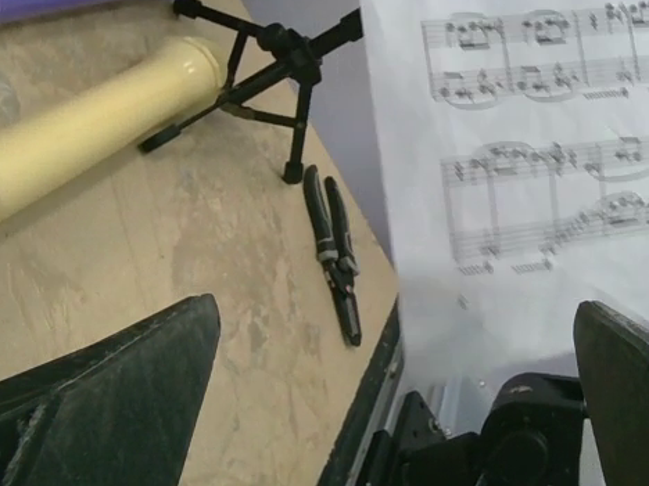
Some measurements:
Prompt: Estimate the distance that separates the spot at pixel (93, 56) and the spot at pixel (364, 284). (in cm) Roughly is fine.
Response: 30

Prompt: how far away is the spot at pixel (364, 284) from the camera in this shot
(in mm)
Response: 574

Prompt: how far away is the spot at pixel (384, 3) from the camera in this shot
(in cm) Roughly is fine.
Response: 16

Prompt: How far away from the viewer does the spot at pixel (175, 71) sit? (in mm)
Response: 368

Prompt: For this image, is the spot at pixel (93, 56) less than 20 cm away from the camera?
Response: No

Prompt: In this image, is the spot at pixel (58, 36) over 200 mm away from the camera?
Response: Yes

